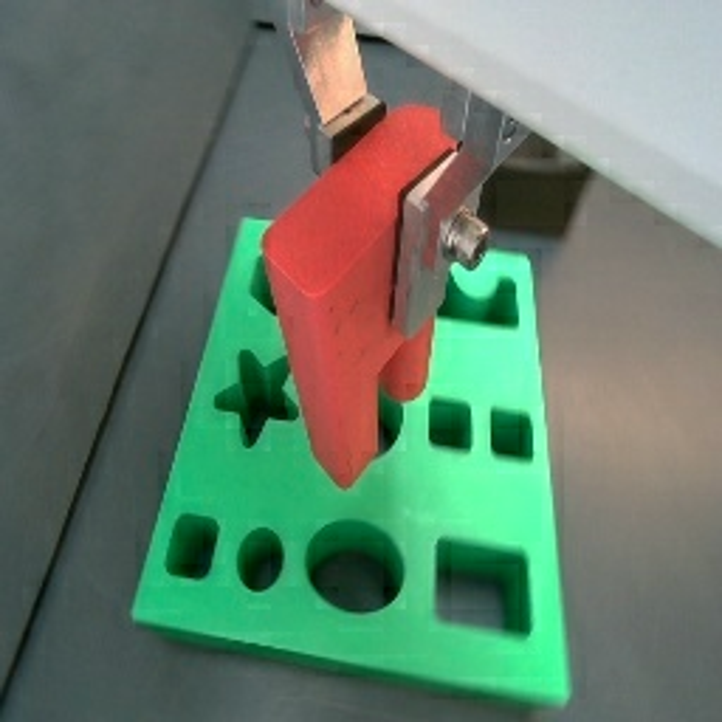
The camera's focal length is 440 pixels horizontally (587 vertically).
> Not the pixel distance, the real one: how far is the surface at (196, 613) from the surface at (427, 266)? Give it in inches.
About 7.7 in
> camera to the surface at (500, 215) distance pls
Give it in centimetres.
About 41.2 cm
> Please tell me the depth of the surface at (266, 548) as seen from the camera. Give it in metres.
About 0.273 m
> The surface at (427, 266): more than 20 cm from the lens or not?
No
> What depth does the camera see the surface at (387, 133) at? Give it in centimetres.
About 13.3 cm
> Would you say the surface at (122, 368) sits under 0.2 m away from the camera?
No
